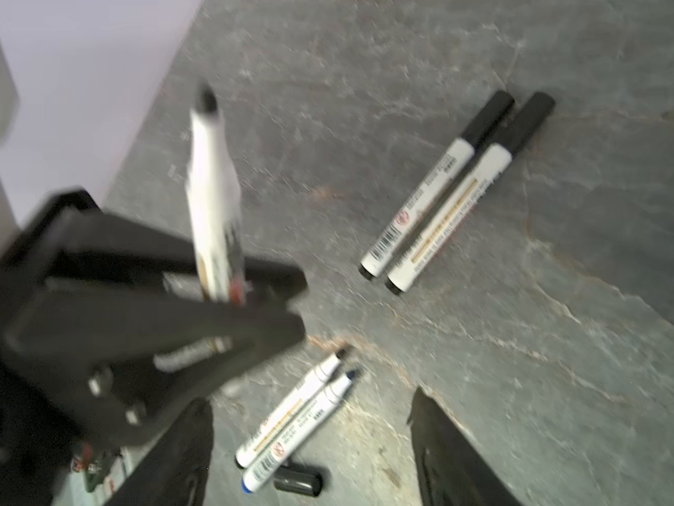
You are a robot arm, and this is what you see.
Q1. Please verify whether the lens is less than 0.1 meters from the surface at <334, 496>. (yes/no)
A1. No

Q2. Please verify whether the lens is less than 0.4 meters from the surface at <664, 357>. (yes/no)
A2. Yes

Q3. Please verify whether the lens is less than 0.3 meters from the surface at <144, 433>. (yes/no)
A3. Yes

Q4. Please verify whether the lens is less than 0.2 meters from the surface at <280, 316>. (yes/no)
A4. Yes

Q5. Please verify whether the lens is less than 0.3 meters from the surface at <36, 250>. (yes/no)
A5. Yes

Q6. Please verify whether the lens is less than 0.5 meters from the surface at <469, 80>. (yes/no)
A6. Yes

